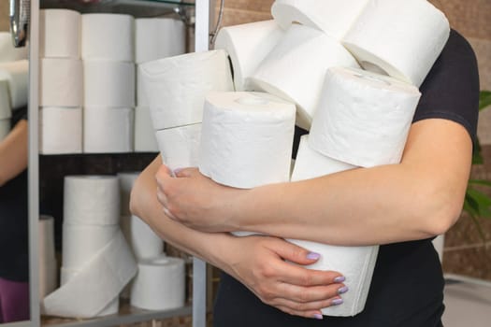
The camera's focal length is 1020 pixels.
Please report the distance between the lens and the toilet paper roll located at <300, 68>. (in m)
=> 1.25
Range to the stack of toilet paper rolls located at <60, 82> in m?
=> 1.96
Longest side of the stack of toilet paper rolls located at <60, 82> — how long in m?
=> 0.28
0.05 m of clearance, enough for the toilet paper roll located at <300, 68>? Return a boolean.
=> False
